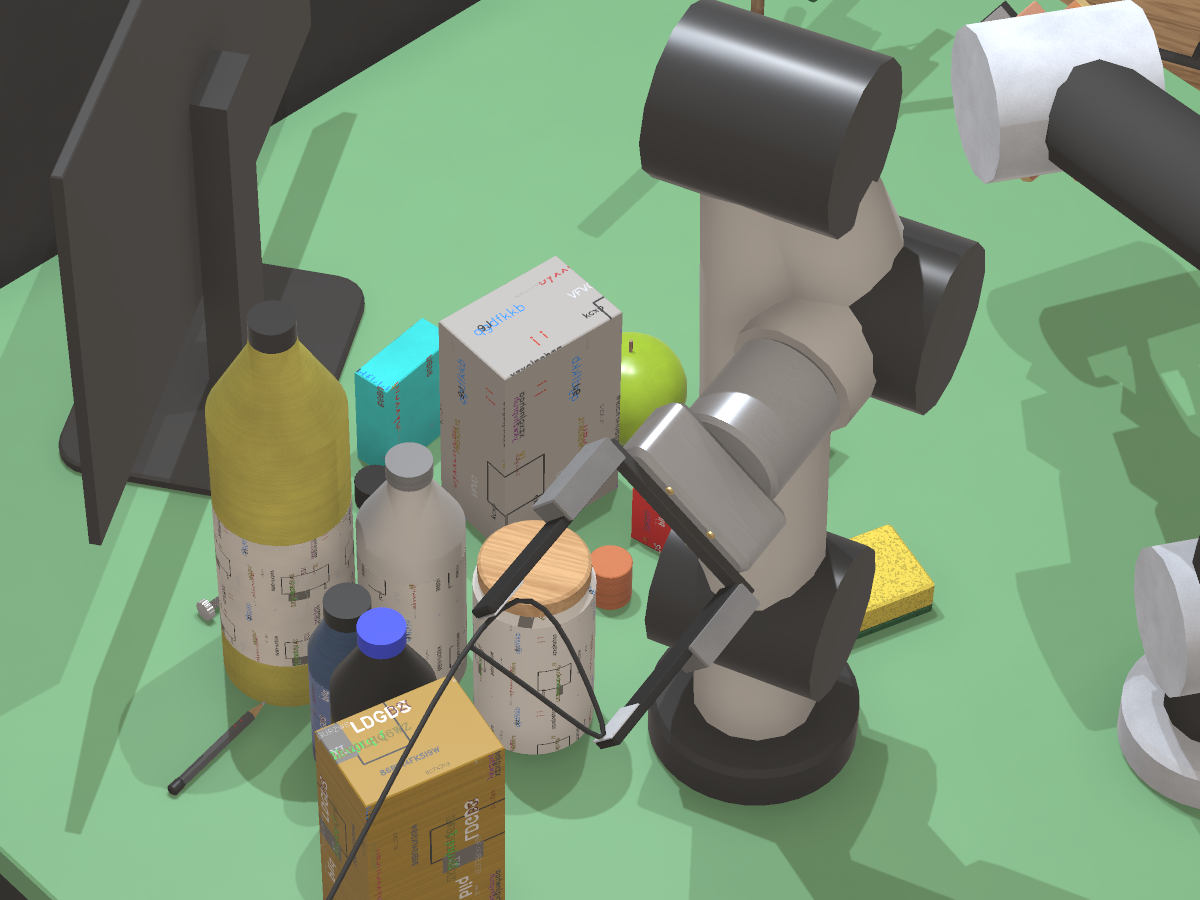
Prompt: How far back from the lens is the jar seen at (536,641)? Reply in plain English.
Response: Looking through the camera, the jar seen at (536,641) is about 2.63 m away.

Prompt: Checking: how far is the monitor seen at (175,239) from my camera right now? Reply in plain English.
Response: Measured from the camera, the monitor seen at (175,239) is 2.75 m away.

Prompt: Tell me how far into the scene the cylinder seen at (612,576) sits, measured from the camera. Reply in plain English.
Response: From where the picture was taken, the cylinder seen at (612,576) is about 2.78 m away.

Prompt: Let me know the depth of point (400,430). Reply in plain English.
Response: Along the camera's viewing axis, point (400,430) is 2.86 m out.

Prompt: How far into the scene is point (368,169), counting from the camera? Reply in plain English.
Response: Seen from the camera, point (368,169) lies at a depth of 3.09 m.

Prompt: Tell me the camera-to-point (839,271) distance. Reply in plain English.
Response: Along the camera's viewing axis, point (839,271) is 2.34 m out.

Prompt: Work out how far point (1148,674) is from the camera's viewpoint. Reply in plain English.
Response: The distance between the lens and point (1148,674) is 2.72 m.

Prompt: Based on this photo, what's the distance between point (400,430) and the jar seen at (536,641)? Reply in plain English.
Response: The distance separating point (400,430) and the jar seen at (536,641) is roughly 0.28 m.

